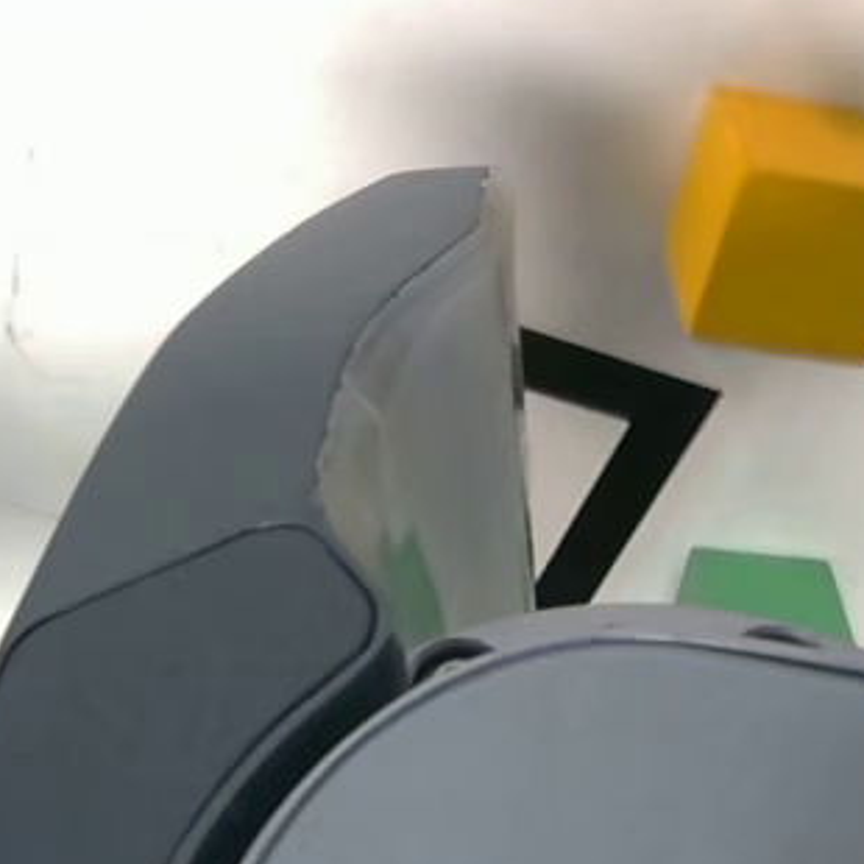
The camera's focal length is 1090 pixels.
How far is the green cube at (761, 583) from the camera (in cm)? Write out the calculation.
Physical size ≈ 4.4 cm
Edges: (686, 566), (843, 603)
Apparent size = sqrt((843 - 686)^2 + (603 - 566)^2) = 161 px
Distance = focal length * physical size / apparent size = 1090 * 4.4 / 161 = 29.8 cm
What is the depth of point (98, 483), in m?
0.081
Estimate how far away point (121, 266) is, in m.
0.262
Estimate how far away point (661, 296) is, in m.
0.263
